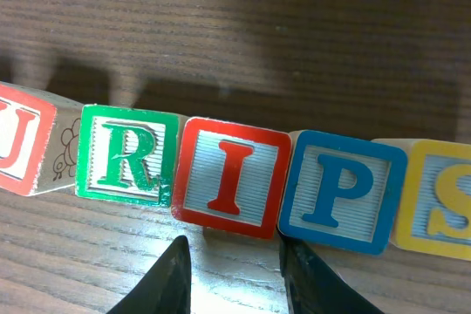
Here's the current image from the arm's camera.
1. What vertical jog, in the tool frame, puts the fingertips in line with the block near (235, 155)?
Up 0.038 meters
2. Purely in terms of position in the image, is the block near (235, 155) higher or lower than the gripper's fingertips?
Higher
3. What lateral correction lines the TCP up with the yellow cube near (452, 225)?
Right 0.058 meters
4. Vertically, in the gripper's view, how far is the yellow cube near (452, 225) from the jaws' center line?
Up 0.024 meters
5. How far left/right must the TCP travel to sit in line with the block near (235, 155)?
Right 0.002 meters
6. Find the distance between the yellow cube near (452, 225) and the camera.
0.073 meters
